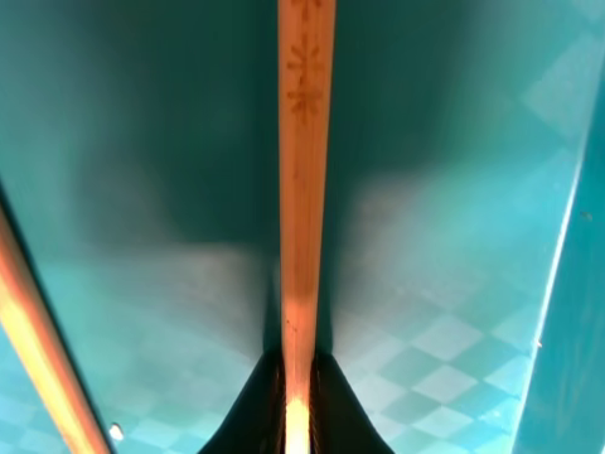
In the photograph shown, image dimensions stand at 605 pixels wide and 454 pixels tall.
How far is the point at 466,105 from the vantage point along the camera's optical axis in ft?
0.21

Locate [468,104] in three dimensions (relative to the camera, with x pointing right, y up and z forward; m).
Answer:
(0.026, 0.019, 0.064)

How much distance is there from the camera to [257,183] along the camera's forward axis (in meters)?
0.07

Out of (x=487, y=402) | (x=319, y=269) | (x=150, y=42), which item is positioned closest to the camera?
(x=150, y=42)

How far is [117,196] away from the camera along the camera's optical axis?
7.1cm

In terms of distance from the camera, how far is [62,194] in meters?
0.07

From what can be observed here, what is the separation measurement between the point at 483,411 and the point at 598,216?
0.06m

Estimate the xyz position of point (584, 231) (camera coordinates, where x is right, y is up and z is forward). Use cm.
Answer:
(5.1, -0.1, 7.5)

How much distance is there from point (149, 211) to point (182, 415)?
6.4 cm

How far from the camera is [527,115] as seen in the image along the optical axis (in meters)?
0.07

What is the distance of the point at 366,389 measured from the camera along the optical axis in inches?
4.05

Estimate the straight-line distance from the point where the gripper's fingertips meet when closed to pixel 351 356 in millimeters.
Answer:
14

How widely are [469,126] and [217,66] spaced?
4.1 centimetres

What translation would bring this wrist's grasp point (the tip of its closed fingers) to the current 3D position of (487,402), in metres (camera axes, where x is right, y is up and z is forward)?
(0.050, -0.012, 0.012)

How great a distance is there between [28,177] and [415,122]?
0.07 m

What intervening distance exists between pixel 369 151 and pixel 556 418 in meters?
0.08

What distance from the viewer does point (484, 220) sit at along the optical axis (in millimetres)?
76

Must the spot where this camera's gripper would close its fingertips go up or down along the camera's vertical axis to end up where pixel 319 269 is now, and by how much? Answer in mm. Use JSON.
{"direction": "up", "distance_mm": 26}

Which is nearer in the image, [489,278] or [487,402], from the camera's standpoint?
[489,278]

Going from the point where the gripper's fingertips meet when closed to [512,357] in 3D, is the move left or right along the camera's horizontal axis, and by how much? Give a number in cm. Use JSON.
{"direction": "right", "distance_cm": 5.2}

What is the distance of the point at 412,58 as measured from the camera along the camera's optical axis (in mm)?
60

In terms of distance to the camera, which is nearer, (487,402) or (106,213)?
(106,213)

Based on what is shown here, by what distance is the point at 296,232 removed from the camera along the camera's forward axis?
2.94 inches

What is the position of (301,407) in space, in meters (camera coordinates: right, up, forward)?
(0.000, -0.044, 0.100)

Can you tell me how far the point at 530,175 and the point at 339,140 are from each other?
3.4 centimetres

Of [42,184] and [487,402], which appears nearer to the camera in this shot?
[42,184]

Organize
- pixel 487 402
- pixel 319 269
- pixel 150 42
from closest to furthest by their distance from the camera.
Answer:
pixel 150 42
pixel 319 269
pixel 487 402
